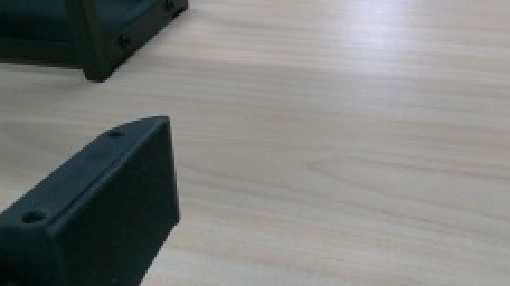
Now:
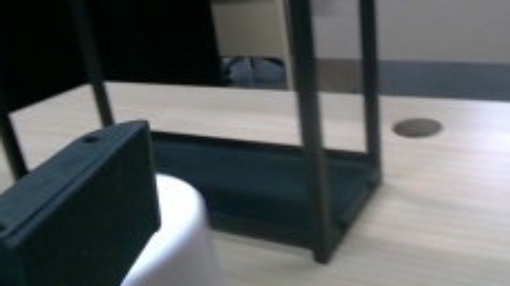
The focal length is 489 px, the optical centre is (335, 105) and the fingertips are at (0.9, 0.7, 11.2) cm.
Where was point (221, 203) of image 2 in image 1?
out of view
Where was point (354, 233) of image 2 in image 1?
[143, 53]
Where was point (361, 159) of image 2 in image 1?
out of view
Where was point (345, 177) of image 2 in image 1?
out of view
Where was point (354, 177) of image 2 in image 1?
out of view
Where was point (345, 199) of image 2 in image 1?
[129, 16]
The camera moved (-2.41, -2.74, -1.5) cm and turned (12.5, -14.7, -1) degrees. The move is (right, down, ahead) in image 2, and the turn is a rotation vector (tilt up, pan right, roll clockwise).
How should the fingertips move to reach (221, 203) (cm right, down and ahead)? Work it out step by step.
Match in image 1: out of view, so can't triangulate
Depth by eye ≈ 18.1 cm
Right of the camera = (x - centre x) · depth / focal length = (221 - 335) · 18.1 / 489 = -4.2 cm
Down from the camera = (y - centre y) · depth / focal length = (203 - 105) · 18.1 / 489 = 3.6 cm
From the fingertips = (right, down, depth) - fingertips = (-4.2, 3.6, 18.1) - (0.9, 0.7, 11.2) = (-5.1, 2.9, 6.9) cm
Is that point where the fingertips would close? no
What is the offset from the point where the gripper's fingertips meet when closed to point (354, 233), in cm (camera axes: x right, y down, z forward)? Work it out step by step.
Match in image 1: (143, 53)
Lens distortion: small
Without the rotation = (143, 53) rotated by (-12.5, 14.7, 1) degrees = (278, 158)
Parallax in x = 278 - 354 = -76 px
Pixels from centre = 278 - 335 = -57 px
Depth = (focal length · move right - pixels from centre · move ahead) / parallax = (489 · (-2.41) - (-57) · (-1.5)) / (-76) = (-1178.49 - 85.5) / (-76) = -1263.99 / (-76) = 16.6 cm
Right of the camera = (x - centre x) · depth / focal length = (354 - 335) · 16.6 / 489 = 0.6 cm
Down from the camera = (y - centre y) · depth / focal length = (233 - 105) · 16.6 / 489 = 4.3 cm
From the fingertips = (right, down, depth) - fingertips = (0.6, 4.3, 16.6) - (0.9, 0.7, 11.2) = (-0.3, 3.6, 5.4) cm
Is that point where the fingertips would close? no
